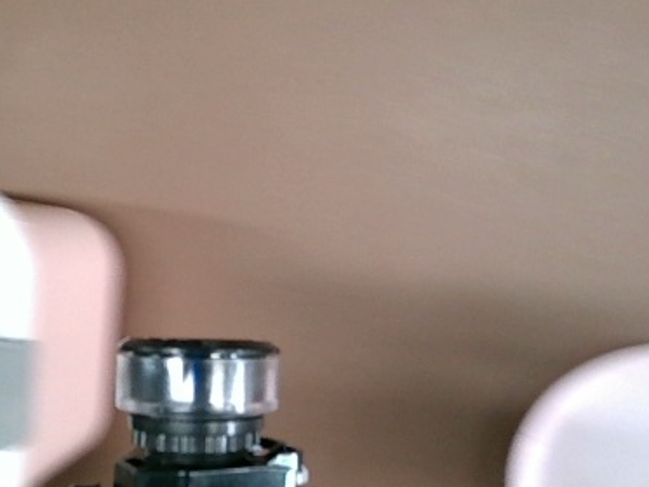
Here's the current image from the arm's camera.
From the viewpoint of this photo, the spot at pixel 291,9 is 0.464 m away.
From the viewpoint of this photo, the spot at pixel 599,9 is 0.416 m away.
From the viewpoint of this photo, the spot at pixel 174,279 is 0.497 m away.
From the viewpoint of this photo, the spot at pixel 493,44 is 0.432 m away.
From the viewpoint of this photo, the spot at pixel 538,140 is 0.427 m away.
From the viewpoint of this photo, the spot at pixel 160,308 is 0.501 m away.
